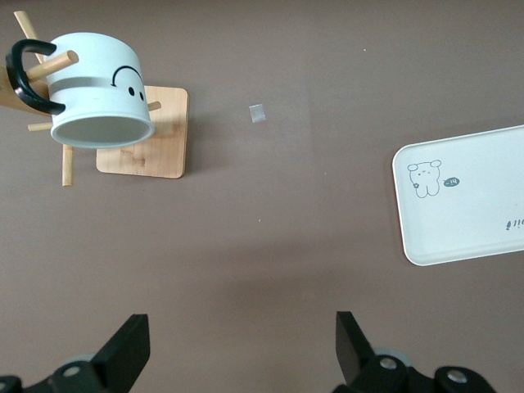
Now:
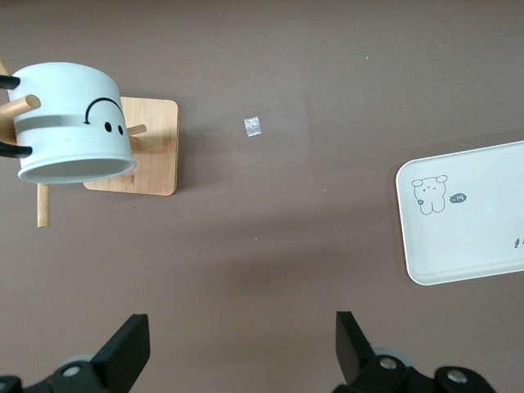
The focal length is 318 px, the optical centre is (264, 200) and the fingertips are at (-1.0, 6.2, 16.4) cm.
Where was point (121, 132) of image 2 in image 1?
[141, 98]
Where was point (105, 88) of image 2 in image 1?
[129, 57]
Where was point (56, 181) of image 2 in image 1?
[80, 145]
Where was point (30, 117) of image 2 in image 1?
[64, 78]
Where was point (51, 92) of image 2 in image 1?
[84, 57]
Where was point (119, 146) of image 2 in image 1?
[141, 109]
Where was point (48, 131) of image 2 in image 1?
[80, 90]
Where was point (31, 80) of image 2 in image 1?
[66, 47]
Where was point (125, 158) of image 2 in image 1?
[145, 120]
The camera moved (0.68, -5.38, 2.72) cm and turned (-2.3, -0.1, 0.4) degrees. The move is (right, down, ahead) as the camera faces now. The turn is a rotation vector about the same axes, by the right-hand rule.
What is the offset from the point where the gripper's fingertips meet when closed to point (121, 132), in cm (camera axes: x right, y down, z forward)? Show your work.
Match in image 1: (141, 98)
Lens distortion: small
With the camera's turn undone = (141, 98) rotated by (2.3, 0.1, -0.4) degrees = (139, 85)
Disparity in y = 85 - 132 = -47 px
Pixels from centre = 85 - 200 = -115 px
Depth = (focal length * move down - pixels from centre * move ahead) / disparity = (318 * (-5.38) - (-115) * 2.72) / (-47) = (-1710.84 - (-312.8)) / (-47) = -1398.04 / (-47) = 29.7 cm
Right of the camera = (x - centre x) * depth / focal length = (121 - 264) * 29.7 / 318 = -13.4 cm
Down from the camera = (y - centre y) * depth / focal length = (132 - 200) * 29.7 / 318 = -6.4 cm
Offset = (right, down, depth) - fingertips = (-13.4, -6.4, 29.7) - (-1.0, 6.2, 16.4) = (-12.4, -12.6, 13.3) cm
Would the fingertips close on that exact spot? no
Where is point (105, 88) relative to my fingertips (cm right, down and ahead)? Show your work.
Match in image 1: (129, 57)
Lens distortion: small
With the camera's turn undone = (129, 57) rotated by (2.3, 0.1, -0.4) degrees = (126, 42)
Disparity in y = 42 - 88 = -46 px
Pixels from centre = 42 - 200 = -158 px
Depth = (focal length * move down - pixels from centre * move ahead) / disparity = (318 * (-5.38) - (-158) * 2.72) / (-46) = (-1710.84 - (-429.76)) / (-46) = -1281.08 / (-46) = 27.8 cm
Right of the camera ≈ -14.1 cm
Down from the camera ≈ -9.9 cm
Offset = (right, down, depth) - fingertips = (-14.1, -9.9, 27.8) - (-1.0, 6.2, 16.4) = (-13.1, -16.1, 11.4) cm
Would the fingertips close on that exact spot? no
